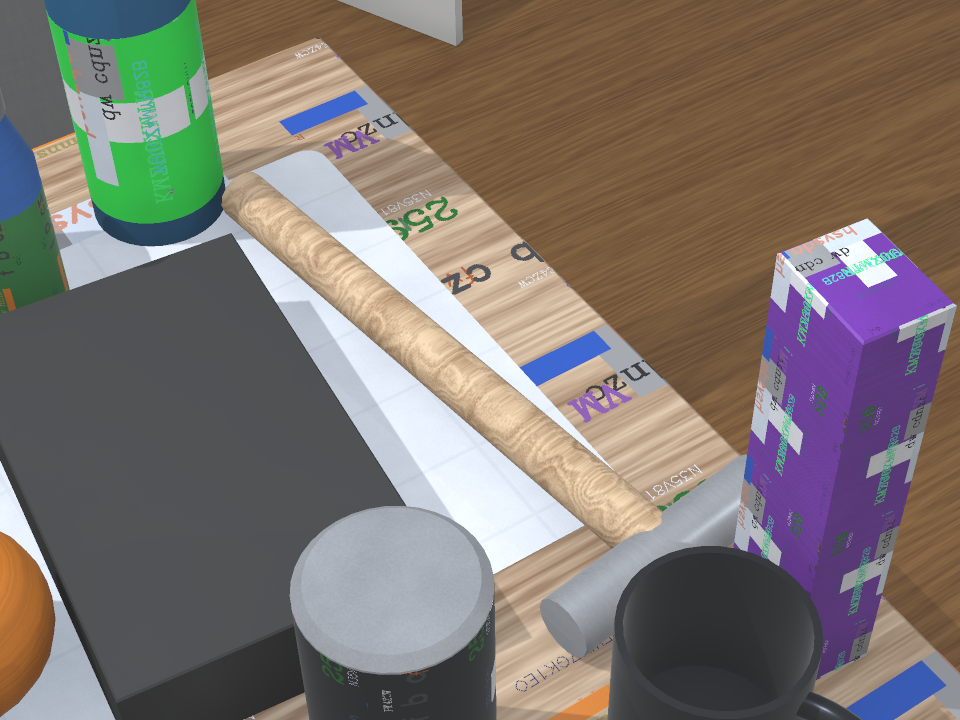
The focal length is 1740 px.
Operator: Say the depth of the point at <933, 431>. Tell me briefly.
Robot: Roughly 1605 millimetres from the viewpoint.
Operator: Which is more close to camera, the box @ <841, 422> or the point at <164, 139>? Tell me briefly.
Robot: The box @ <841, 422>, it seems.
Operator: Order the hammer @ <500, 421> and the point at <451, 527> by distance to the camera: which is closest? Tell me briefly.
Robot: The point at <451, 527> is in front.
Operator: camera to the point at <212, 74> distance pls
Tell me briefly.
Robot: I'd say 1993 millimetres.
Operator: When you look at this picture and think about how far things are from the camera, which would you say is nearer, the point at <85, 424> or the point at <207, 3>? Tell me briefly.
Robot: Pretty sure it's the point at <85, 424>.
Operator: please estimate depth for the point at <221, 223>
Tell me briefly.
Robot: About 856 millimetres.
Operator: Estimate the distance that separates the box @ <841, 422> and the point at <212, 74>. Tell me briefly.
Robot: roughly 1539 millimetres
